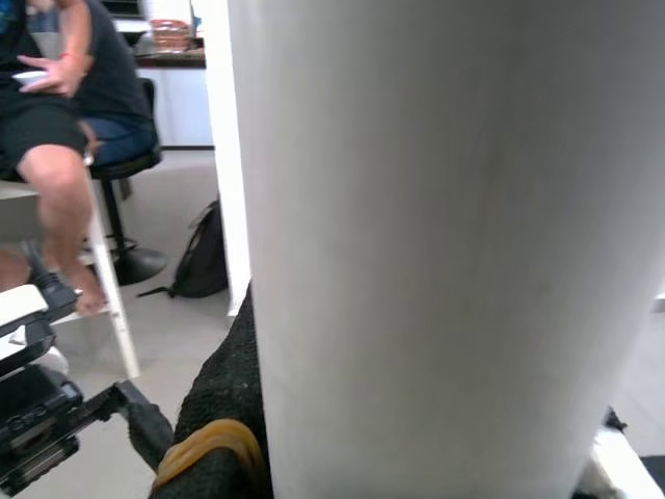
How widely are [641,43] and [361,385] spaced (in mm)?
54

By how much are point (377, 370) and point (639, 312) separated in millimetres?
40

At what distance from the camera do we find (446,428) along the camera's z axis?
0.221ft

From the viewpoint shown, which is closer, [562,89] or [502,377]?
[562,89]

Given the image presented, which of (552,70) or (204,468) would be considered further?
(204,468)

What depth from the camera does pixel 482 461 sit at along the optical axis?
0.228 ft

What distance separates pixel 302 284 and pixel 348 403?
0.021 m

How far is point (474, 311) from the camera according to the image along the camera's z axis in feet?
0.170

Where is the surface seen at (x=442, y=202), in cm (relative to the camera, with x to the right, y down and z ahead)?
(1.2, -0.5, 4.7)

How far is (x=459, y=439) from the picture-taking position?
68mm

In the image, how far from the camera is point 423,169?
4.7 centimetres

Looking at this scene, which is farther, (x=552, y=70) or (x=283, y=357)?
(x=283, y=357)

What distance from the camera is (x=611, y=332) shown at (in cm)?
6.1

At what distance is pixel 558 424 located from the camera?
66 mm

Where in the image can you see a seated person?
[61,126]

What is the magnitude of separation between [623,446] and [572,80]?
5.8 cm

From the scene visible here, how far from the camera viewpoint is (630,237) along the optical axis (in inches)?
1.77

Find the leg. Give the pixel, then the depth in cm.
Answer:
[446, 239], 4.6 cm

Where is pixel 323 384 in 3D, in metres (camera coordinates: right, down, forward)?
(-0.001, 0.022, 0.067)
